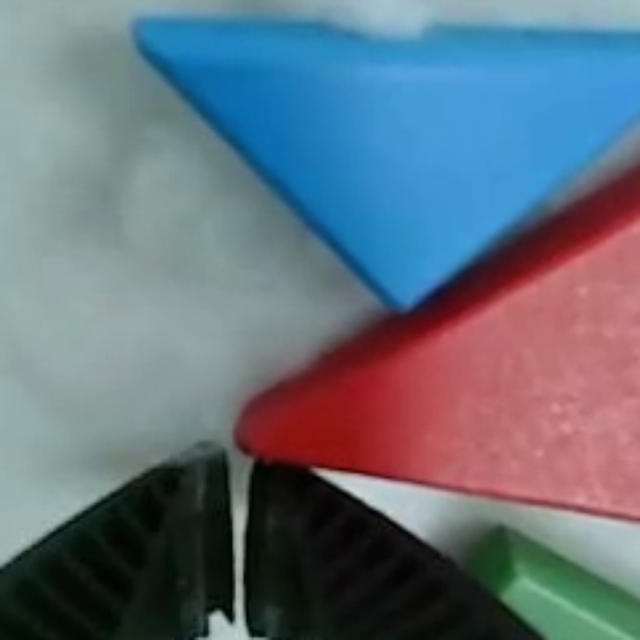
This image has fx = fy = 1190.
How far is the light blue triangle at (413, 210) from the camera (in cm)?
10.5
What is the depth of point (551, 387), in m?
0.112
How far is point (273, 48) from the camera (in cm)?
9.6
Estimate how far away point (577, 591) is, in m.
0.124
